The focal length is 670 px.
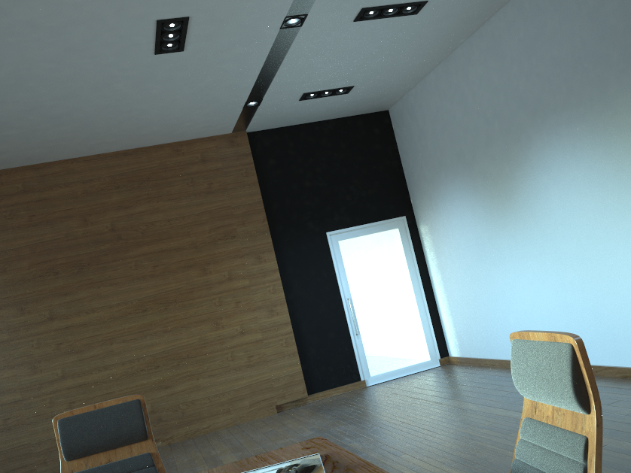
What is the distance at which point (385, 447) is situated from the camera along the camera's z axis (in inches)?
216

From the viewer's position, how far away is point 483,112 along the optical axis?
7343mm

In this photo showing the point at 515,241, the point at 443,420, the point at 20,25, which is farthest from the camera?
the point at 515,241

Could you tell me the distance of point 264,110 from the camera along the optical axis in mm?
8215

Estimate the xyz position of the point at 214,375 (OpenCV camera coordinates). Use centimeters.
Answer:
(-127, 176, 837)

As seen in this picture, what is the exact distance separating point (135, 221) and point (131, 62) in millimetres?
2924

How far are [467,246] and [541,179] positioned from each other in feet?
5.98

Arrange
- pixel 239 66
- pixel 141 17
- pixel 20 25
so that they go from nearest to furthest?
pixel 20 25 < pixel 141 17 < pixel 239 66

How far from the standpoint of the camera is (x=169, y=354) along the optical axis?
27.1 feet

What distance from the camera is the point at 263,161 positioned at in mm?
9049

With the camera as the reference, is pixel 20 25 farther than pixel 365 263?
No

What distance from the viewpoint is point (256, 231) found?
878 centimetres

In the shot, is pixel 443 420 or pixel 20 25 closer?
pixel 20 25

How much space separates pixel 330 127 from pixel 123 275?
3474 mm

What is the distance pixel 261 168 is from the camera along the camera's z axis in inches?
355

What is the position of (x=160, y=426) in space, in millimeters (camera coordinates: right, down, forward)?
(-1904, 2333, 8107)

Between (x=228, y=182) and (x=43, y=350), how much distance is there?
3.07 meters

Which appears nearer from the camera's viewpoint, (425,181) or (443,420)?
(443,420)

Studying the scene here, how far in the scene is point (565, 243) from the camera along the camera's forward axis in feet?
21.2

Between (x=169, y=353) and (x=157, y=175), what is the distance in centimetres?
226

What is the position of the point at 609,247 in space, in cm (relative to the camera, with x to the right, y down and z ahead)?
(259, 9, 588)

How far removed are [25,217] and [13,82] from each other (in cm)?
277

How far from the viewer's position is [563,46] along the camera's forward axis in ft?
19.5
